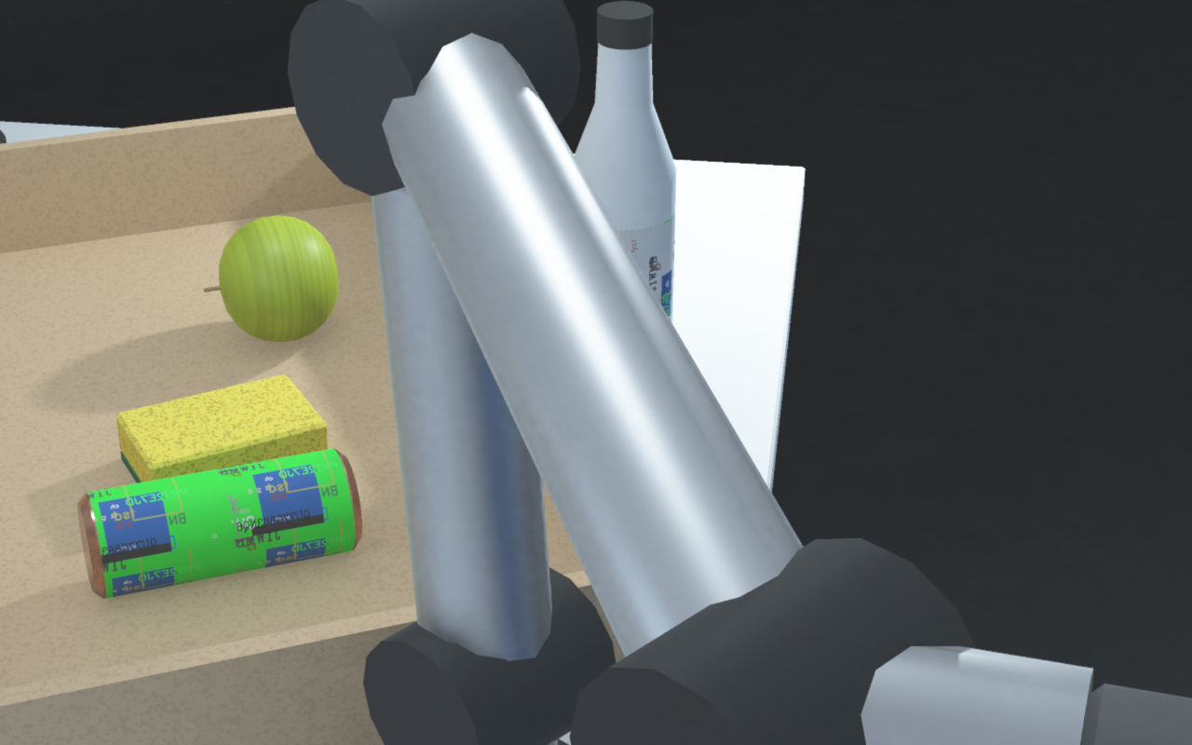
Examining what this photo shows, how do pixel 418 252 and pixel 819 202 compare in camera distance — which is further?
pixel 819 202

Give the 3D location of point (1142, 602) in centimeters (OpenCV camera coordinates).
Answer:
(62.1, 26.2, 238.3)

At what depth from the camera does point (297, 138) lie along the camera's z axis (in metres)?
1.419

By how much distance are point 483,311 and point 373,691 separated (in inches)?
10.57

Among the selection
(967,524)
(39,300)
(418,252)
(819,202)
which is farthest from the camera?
(819,202)

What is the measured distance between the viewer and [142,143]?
54.44 inches

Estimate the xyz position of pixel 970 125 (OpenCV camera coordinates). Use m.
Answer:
(0.650, -0.429, 3.638)

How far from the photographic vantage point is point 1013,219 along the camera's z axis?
3.296 metres

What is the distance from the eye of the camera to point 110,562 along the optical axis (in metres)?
1.010

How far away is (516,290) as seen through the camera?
604mm

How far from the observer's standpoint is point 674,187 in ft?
3.832

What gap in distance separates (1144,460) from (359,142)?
6.892ft

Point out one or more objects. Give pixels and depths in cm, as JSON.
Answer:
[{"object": "sponge", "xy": [220, 429], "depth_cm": 112.7}]

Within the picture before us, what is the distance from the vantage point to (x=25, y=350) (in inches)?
49.83

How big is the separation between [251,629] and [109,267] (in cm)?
42.6

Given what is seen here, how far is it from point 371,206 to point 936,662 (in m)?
1.014

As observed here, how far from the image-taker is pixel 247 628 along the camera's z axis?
40.10 inches

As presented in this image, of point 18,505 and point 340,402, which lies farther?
point 340,402
